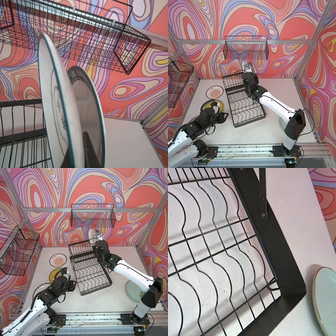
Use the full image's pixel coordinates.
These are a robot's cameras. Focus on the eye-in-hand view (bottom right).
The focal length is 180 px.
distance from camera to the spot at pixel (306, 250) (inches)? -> 23.9 inches
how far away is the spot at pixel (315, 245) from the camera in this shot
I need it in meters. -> 0.654 meters
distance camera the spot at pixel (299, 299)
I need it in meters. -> 0.375 meters
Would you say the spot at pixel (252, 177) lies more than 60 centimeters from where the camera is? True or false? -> false
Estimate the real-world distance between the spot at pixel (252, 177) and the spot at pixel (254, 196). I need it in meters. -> 0.033 meters
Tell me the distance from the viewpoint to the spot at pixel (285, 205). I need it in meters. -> 0.598 meters
